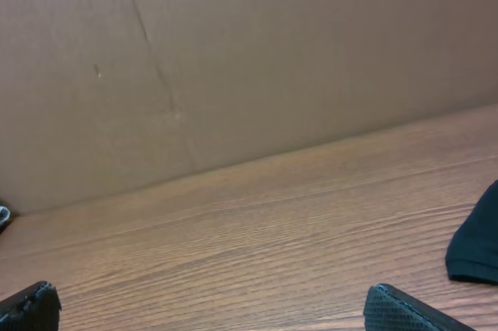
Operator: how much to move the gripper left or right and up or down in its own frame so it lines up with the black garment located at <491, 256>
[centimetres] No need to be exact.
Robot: right by 25, down by 11
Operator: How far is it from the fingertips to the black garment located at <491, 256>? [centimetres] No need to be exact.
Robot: 31
